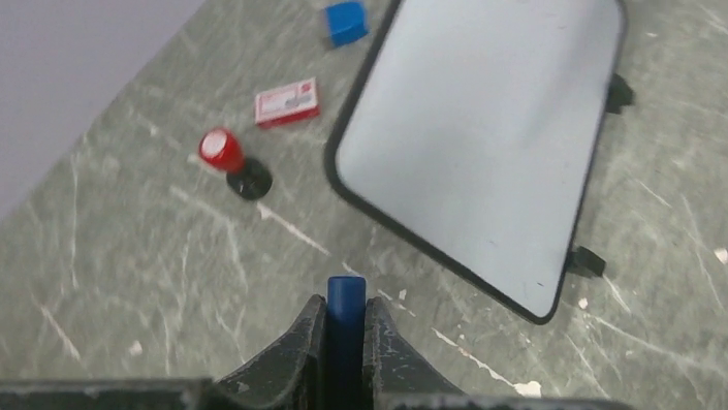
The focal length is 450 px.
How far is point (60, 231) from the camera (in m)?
0.496
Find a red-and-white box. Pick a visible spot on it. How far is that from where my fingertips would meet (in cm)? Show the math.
Where the fingertips would meet: pixel (352, 303), depth ≈ 14.9 cm
Red-and-white box: pixel (288, 103), depth ≈ 46.2 cm
Ahead = object depth − fingertip depth = 46.2 − 14.9 = 31.3 cm
Right of the fingertips ≈ -7.9 cm
Down from the fingertips ≈ -17.0 cm
Straight-line distance = √(ahead² + right² + down²) = √(31.3² + (-7.9)² + (-17.0)²) = 36.5 cm
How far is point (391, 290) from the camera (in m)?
0.382
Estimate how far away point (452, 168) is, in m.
0.255
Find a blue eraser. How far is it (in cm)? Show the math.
Pixel: (345, 28)
Opposite edges: (327, 27), (365, 19)
Size in pixels = √((365 − 327)² + (27 − 19)²) = 39 px
Real size ≈ 4.1 cm
Distance from the camera = focal length × real size ÷ size in pixels = 450 × 4.1 ÷ 39 = 47.3 cm
